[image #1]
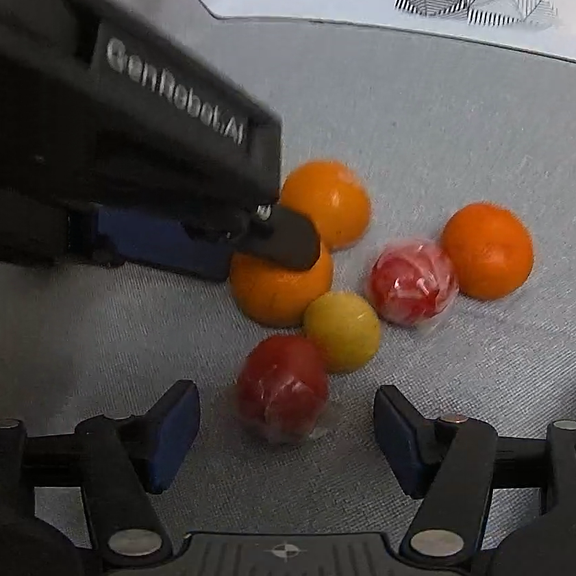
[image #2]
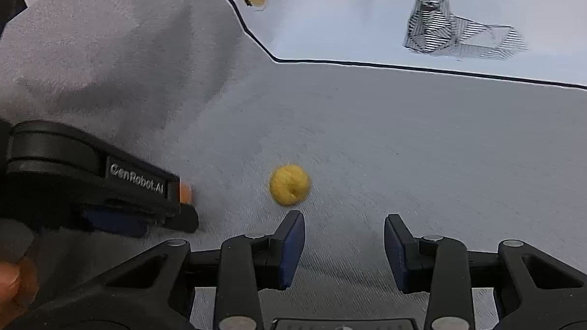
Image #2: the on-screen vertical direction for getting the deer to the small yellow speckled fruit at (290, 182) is down
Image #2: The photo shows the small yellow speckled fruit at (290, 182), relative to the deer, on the left.
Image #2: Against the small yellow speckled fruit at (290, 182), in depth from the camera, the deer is farther.
